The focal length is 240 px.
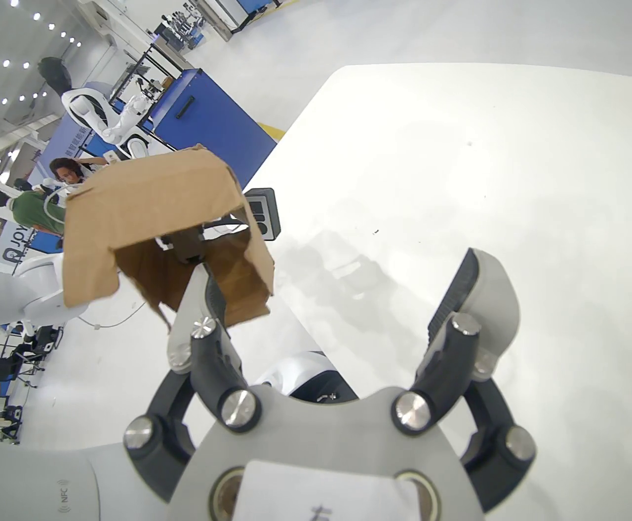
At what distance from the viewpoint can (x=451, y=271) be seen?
0.327 metres

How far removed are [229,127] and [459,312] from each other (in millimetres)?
1512

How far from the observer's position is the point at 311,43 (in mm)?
2745

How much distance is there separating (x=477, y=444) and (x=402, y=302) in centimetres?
28.6

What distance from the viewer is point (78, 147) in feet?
11.839

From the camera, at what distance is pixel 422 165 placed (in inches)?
16.48

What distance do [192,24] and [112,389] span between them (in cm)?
693.8

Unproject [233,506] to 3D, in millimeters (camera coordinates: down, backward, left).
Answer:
(54, -46, 19)

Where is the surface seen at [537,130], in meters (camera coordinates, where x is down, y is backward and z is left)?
(-0.180, -0.338, -0.316)

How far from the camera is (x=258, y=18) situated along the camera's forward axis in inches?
190.37

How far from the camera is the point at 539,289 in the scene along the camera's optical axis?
0.885 feet

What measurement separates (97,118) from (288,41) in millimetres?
2813

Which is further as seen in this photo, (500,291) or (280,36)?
(280,36)

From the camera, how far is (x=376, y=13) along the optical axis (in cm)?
223.4

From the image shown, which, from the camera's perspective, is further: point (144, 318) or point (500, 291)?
point (144, 318)

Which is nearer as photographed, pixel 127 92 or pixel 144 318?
pixel 144 318

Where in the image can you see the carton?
(148, 207)

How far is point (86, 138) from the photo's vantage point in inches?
140.02
